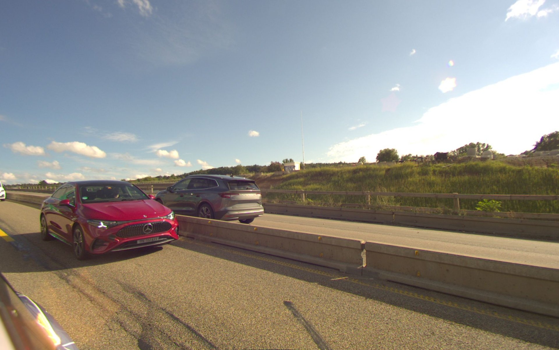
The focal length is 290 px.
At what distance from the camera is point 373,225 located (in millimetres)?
10711

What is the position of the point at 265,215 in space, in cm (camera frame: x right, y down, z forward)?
(-25, 100, 714)

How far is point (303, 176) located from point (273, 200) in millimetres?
55501

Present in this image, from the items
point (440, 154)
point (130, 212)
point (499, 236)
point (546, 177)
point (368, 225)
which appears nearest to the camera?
point (130, 212)

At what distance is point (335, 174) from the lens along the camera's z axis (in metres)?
55.8

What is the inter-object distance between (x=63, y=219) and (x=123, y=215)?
1.11m

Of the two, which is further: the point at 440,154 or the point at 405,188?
the point at 440,154

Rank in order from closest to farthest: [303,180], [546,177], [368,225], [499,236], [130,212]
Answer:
[130,212] < [499,236] < [368,225] < [546,177] < [303,180]

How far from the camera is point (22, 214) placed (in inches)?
522

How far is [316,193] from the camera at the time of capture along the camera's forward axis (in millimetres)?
14533

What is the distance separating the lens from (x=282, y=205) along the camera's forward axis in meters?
7.52

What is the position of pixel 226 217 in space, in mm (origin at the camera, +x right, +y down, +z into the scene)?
(-1353, 1156, 7986)

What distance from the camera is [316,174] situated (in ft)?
200

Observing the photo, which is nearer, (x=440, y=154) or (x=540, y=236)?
(x=540, y=236)

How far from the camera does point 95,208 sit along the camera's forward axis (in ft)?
20.2

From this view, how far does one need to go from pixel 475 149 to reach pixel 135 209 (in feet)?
174

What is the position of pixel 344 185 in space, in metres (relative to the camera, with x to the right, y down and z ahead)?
(12.01, 1.85, 50.44)

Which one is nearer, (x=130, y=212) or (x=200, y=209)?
(x=130, y=212)

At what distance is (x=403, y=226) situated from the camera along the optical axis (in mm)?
10559

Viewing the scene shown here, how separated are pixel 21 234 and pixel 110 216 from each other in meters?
4.32

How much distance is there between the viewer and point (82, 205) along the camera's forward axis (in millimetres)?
6225

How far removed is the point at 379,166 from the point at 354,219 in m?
44.1

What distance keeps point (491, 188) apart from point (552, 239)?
32673 mm
